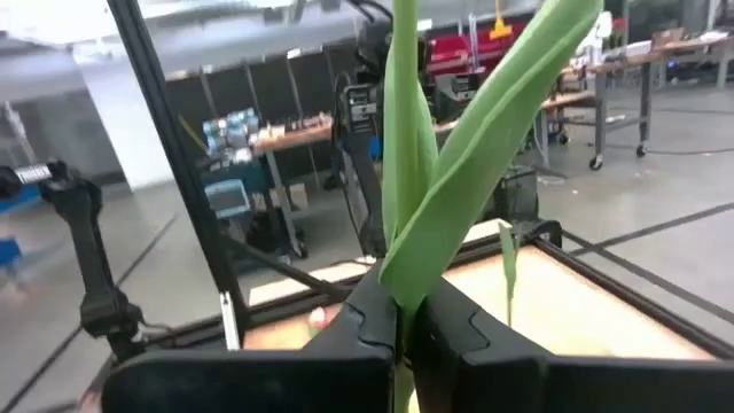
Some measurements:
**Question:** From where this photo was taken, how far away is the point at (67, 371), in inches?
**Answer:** 88.3 in.

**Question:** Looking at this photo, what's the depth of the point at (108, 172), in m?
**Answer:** 4.845 m.

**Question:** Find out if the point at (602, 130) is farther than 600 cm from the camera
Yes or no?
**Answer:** No.

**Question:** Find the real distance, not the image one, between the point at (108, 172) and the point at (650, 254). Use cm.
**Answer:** 580.2 cm.

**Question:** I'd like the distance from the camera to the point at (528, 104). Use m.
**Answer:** 0.071 m.

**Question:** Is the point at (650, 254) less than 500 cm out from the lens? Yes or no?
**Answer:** Yes.

